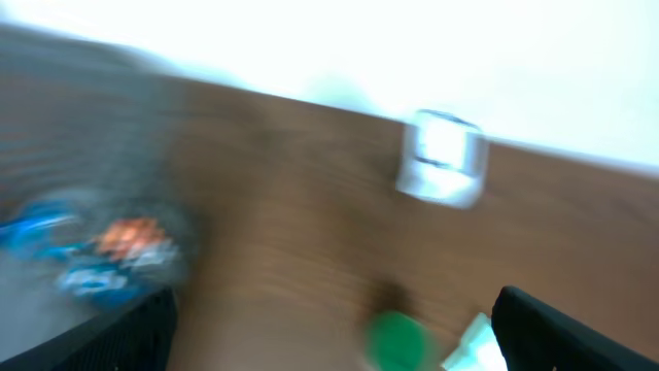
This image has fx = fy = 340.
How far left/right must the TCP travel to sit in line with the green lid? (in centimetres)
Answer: 7.4 right
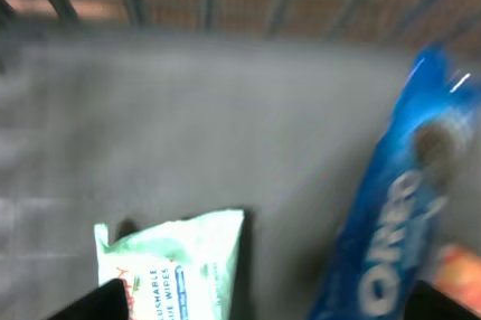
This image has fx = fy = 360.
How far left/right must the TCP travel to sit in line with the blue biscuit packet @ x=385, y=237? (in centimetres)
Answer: 7.2 right
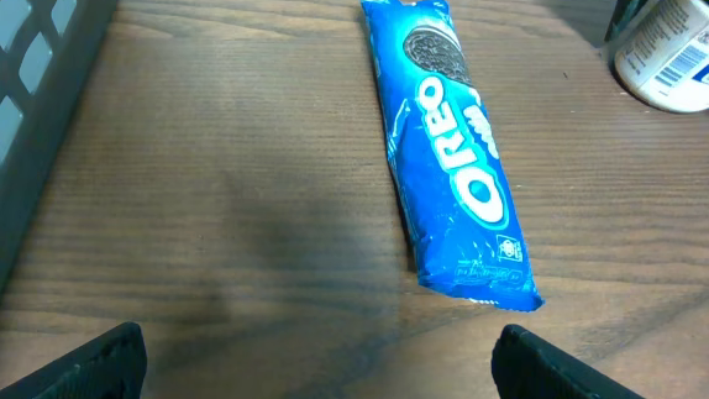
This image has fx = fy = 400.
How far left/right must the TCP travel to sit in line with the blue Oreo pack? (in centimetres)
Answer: 6.2 right
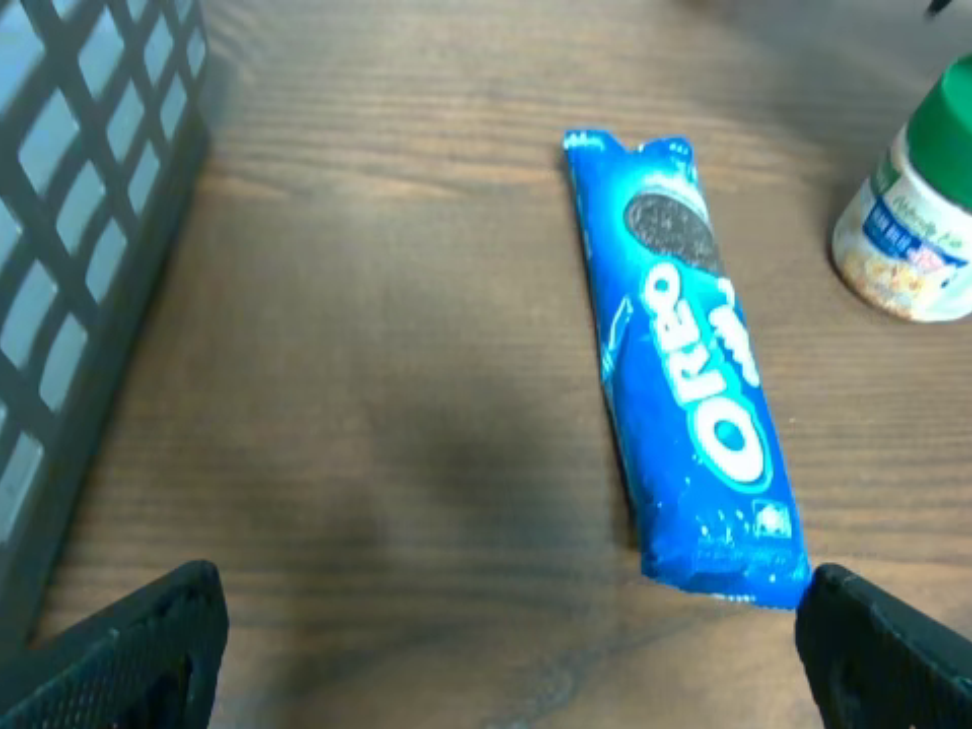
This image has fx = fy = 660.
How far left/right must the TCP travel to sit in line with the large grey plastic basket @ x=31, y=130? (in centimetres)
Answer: 10.9 left
